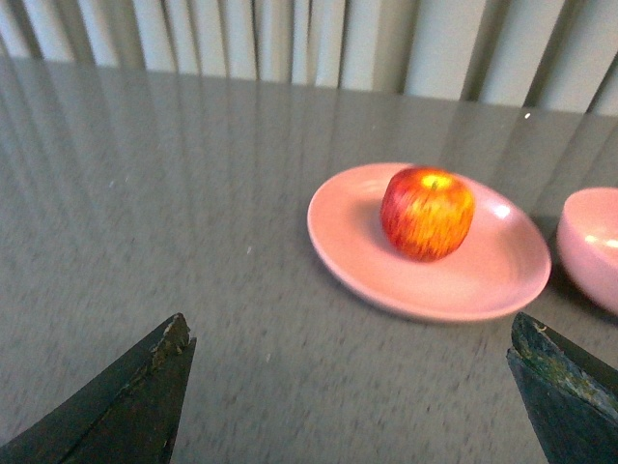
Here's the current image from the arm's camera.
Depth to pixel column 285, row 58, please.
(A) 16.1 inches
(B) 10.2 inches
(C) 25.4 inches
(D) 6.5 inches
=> (C) 25.4 inches
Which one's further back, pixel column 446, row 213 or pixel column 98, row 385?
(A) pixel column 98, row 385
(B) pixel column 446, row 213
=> (B) pixel column 446, row 213
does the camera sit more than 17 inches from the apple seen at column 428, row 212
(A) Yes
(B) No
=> (B) No
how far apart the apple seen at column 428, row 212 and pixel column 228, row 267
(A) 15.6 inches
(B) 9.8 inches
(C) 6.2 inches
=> (C) 6.2 inches
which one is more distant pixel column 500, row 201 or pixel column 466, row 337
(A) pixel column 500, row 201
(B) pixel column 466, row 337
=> (A) pixel column 500, row 201
